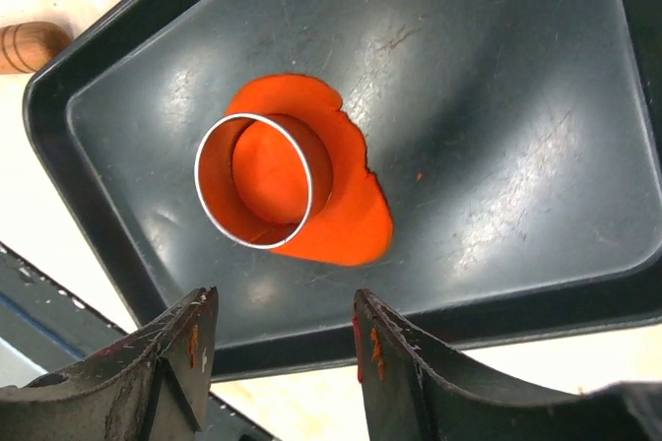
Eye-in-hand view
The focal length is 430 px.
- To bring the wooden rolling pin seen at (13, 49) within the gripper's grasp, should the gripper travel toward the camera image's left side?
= yes
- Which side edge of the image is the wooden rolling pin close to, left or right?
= left
